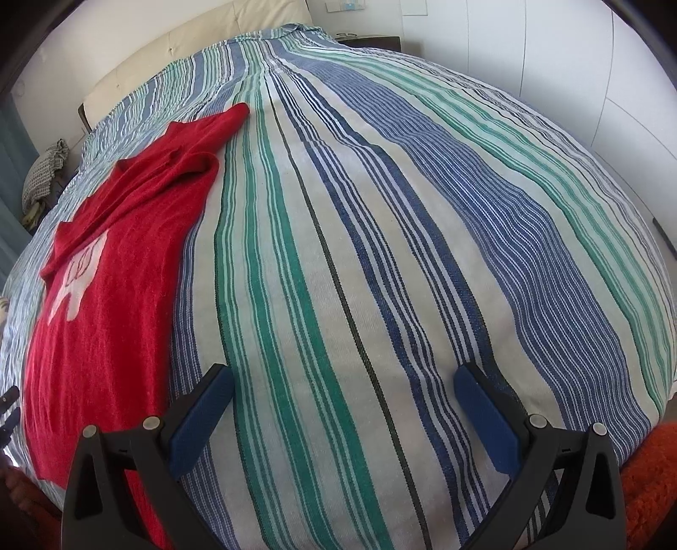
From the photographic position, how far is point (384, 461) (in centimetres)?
7.7

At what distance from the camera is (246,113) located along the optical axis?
256 millimetres

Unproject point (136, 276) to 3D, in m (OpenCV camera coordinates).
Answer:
(-0.136, -0.010, 0.137)

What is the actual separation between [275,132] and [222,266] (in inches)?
6.45

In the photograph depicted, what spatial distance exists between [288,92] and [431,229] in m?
0.308

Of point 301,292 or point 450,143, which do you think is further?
point 450,143

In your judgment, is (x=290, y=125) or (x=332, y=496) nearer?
(x=332, y=496)

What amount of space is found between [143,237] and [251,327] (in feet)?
0.443

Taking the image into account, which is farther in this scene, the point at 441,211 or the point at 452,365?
the point at 441,211

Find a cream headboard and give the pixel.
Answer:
[156, 50]

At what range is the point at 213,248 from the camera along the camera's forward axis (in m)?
0.143

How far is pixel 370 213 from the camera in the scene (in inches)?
5.39

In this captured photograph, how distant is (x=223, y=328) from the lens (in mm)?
113

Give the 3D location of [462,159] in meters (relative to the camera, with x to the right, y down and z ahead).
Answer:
(0.085, -0.090, 0.150)

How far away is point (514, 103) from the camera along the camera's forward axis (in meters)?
0.190

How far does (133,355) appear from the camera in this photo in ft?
0.353

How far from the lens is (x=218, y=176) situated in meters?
0.193

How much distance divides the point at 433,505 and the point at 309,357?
0.251 ft
